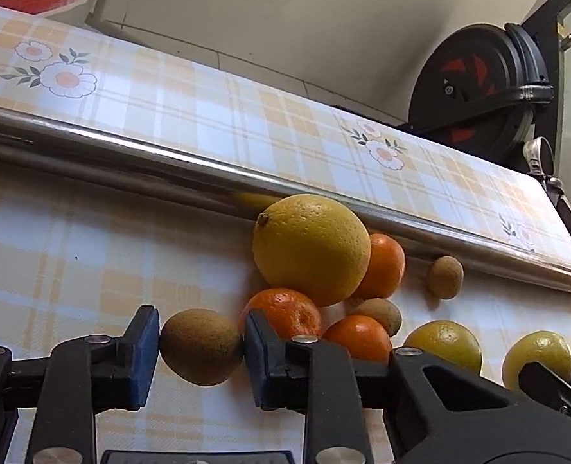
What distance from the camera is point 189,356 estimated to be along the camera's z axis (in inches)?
4.89

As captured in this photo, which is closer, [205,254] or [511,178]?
[205,254]

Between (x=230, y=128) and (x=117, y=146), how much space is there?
11.7cm

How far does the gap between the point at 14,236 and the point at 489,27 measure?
51.62 inches

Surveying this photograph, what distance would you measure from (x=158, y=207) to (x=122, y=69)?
0.131m

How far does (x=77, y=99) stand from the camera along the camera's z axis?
0.270m

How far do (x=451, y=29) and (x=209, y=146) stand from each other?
4.562 ft

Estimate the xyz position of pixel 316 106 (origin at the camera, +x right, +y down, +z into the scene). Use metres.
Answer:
(0.029, -0.110, 0.418)

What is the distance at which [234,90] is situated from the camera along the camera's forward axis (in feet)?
1.191

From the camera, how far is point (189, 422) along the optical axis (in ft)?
0.614

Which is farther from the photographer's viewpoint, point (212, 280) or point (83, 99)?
point (83, 99)

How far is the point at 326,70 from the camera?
57.84 inches

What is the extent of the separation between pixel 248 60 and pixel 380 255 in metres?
1.250

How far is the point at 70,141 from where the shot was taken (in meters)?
0.213

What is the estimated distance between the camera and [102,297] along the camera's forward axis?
20.1cm

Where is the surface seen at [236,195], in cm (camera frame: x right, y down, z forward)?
(-2.6, -2.0, 25.5)

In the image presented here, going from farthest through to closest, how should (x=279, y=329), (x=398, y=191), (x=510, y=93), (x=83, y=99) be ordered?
(x=510, y=93)
(x=398, y=191)
(x=83, y=99)
(x=279, y=329)

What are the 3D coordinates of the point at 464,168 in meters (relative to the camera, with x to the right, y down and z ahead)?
(0.194, -0.064, 0.487)

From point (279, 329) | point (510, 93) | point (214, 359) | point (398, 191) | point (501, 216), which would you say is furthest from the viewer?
point (510, 93)

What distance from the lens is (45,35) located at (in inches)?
11.74

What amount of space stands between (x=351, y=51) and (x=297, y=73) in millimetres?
186

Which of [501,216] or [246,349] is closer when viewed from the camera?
[246,349]

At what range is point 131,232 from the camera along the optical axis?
0.231 m
